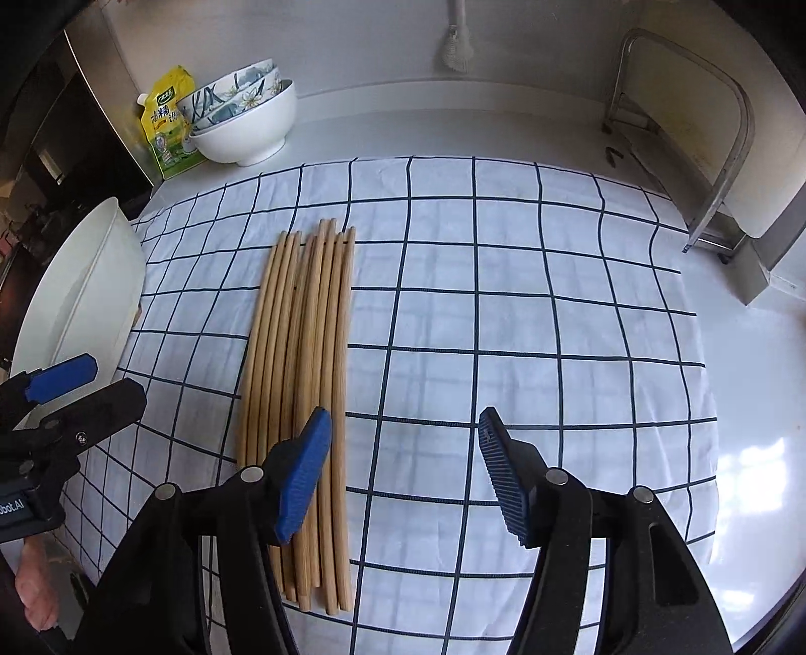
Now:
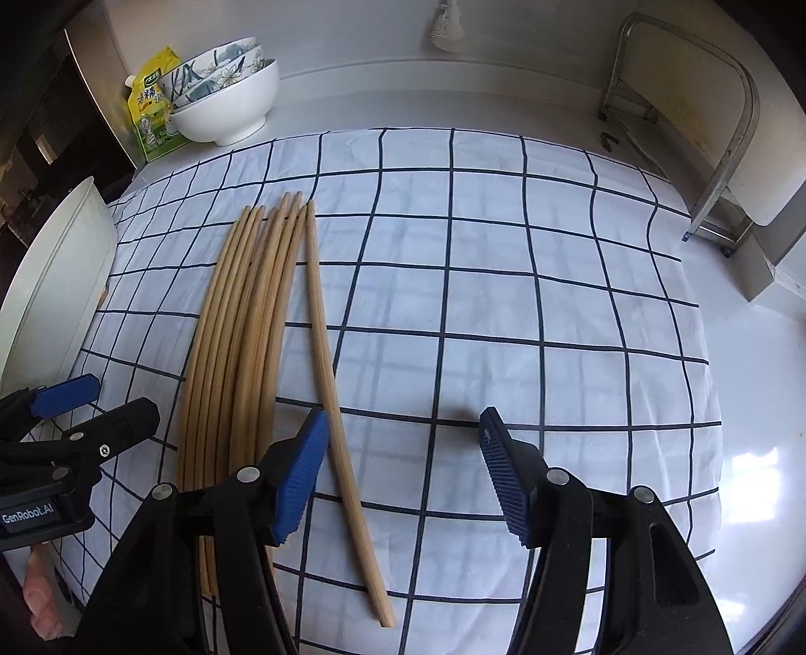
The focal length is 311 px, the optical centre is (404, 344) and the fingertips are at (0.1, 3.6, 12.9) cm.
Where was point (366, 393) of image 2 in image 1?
[414, 404]
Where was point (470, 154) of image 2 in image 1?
[490, 183]
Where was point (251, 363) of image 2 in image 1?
[308, 381]
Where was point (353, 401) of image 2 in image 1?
[403, 411]
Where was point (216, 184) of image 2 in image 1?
[247, 208]
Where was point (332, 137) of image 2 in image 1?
[361, 165]
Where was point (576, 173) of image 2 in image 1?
[585, 198]
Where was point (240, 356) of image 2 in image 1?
[296, 376]
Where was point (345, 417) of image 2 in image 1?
[396, 425]
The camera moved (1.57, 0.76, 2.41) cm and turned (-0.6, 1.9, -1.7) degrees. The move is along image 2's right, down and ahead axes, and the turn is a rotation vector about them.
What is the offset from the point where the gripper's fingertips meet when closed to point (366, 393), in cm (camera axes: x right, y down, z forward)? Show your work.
Same point in image 1: (414, 404)
Lens distortion: small
Corrected for the turn = (414, 404) rotated by (0.6, -1.9, 1.7) degrees = (402, 401)
Parallax in x = 402 - 366 = 36 px
Pixels from centre = 402 - 404 = -2 px
Depth = (focal length * move right - pixels from centre * move ahead) / parallax = (311 * 1.57 - (-2) * 2.41) / 36 = (488.27 - (-4.82)) / 36 = 493.09 / 36 = 13.7 cm
Right of the camera = (x - centre x) * depth / focal length = (366 - 404) * 13.7 / 311 = -1.7 cm
Down from the camera = (y - centre y) * depth / focal length = (393 - 344) * 13.7 / 311 = 2.2 cm
Offset = (right, down, depth) - fingertips = (-1.7, 2.2, 13.7) - (0.1, 3.6, 12.9) = (-1.8, -1.4, 0.8) cm
Is that point where the fingertips would close? maybe
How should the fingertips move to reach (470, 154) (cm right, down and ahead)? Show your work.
Same point in image 1: (490, 183)
Lens distortion: too large to triangulate
Estimated depth: about 16.8 cm
Right of the camera: about 4.2 cm
Down from the camera: about -12.1 cm
Offset = (right, down, depth) - fingertips = (4.2, -12.1, 16.8) - (0.1, 3.6, 12.9) = (4.1, -15.7, 3.9) cm
Is that point where the fingertips would close? no
